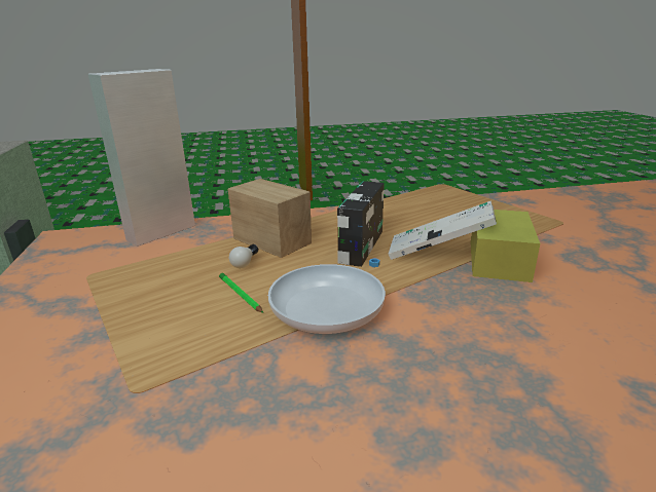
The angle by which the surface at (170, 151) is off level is 90 degrees.
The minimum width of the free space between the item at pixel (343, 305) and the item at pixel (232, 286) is 1.2 cm.
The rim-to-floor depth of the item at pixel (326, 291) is 2.0 cm.
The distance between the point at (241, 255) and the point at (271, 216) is 6.8 cm.
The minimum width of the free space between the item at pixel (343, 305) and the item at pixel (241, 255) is 7.7 cm.
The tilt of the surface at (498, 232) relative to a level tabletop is 0 degrees.
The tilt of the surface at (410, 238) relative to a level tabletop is 26 degrees.
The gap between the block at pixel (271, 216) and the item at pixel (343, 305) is 7.8 cm.
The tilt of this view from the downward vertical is 65 degrees.
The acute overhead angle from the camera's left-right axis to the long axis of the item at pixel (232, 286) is 53 degrees.
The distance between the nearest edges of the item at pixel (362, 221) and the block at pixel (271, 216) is 5.7 cm.
